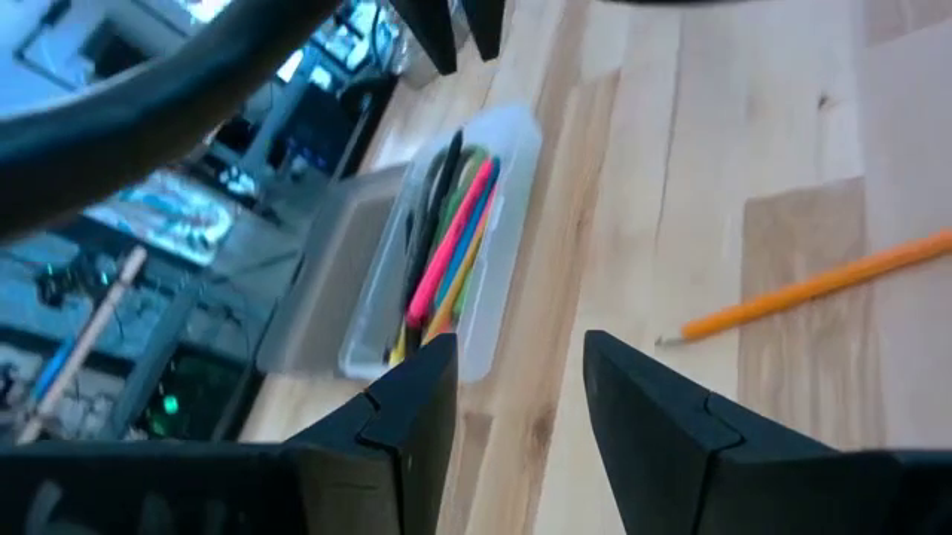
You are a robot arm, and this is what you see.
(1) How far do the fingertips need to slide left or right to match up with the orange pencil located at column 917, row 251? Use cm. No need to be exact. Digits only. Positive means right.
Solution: +15
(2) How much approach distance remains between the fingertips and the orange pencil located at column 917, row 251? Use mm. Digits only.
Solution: 71
